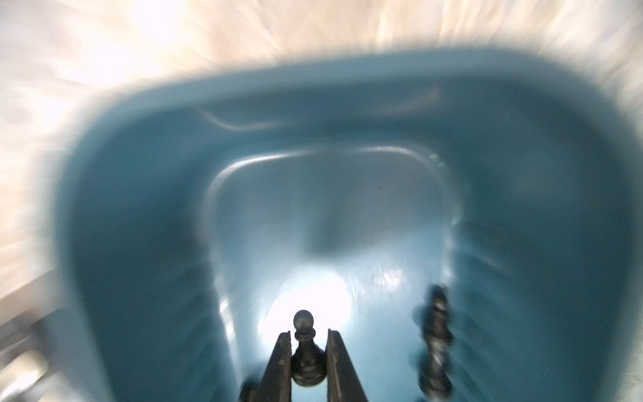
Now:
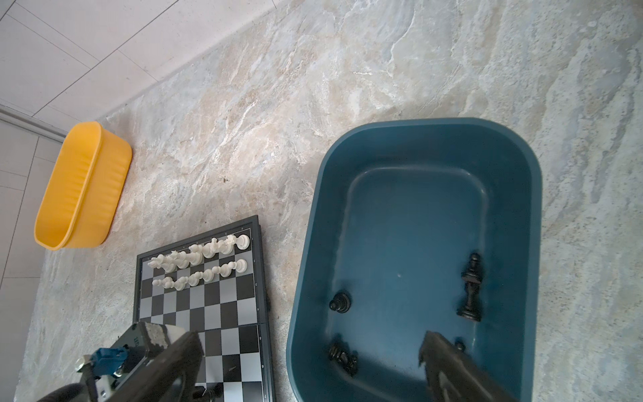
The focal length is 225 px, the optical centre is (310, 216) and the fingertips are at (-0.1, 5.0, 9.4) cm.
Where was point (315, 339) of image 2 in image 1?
out of view
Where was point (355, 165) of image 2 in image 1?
[188, 169]
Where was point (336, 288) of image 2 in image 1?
[240, 381]
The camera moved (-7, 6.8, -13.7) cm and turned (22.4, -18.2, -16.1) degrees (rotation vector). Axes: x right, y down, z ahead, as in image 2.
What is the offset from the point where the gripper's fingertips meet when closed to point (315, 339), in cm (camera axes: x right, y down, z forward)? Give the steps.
Match in image 1: out of view, so can't triangulate
Depth ~ 23.0 cm
Right of the camera ~ 0.6 cm
Down from the camera ~ 11.8 cm
Offset = (right, down, depth) - fingertips = (0.6, 11.8, 23.0) - (-0.1, 5.0, 9.4) = (0.7, 6.8, 13.6) cm
Between the fingers? no
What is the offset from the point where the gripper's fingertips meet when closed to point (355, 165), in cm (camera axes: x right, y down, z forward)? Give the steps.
Match in image 1: (188, 169)
Lens distortion: small
With the camera's turn undone = (188, 169) rotated by (-22.4, 18.2, 16.1) degrees = (274, 239)
Shift in x = 274 - 355 = -81 px
Pixels from centre = 274 - 310 = -36 px
Depth = (focal length * move right - pixels from centre * move ahead) / shift = (225 * (-7) - (-36) * (-13.7)) / (-81) = (-1575 - 493.2) / (-81) = -2068.2 / (-81) = 25.5 cm
Right of the camera ~ 5.2 cm
Down from the camera ~ -5.4 cm
Offset = (right, down, depth) - fingertips = (5.2, -5.4, 25.5) - (-0.1, 5.0, 9.4) = (5.3, -10.4, 16.1) cm
Between the fingers? no
